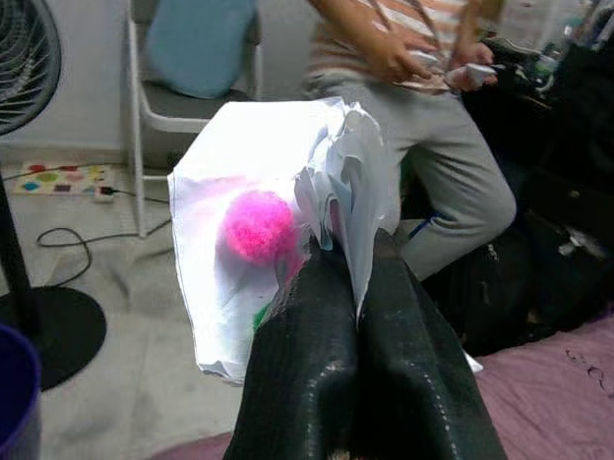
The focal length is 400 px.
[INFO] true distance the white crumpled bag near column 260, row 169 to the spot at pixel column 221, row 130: 1.8 cm
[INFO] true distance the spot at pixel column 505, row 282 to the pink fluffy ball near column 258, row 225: 103.8 cm
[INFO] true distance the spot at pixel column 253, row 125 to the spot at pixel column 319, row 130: 2.1 cm
